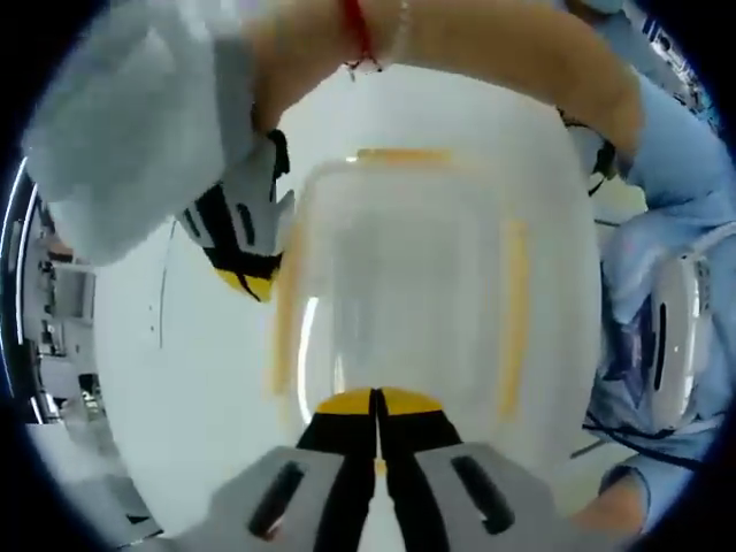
Input: Out of point (392, 342) and point (335, 159), which one is the farther away?
1: point (392, 342)
2: point (335, 159)
Output: 2: point (335, 159)
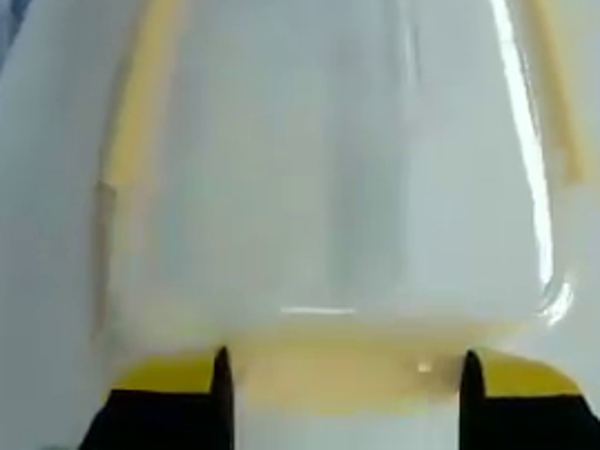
Input: Out of point (201, 165) and point (558, 7), which one is the farther away?
1: point (558, 7)
2: point (201, 165)
Output: 1: point (558, 7)
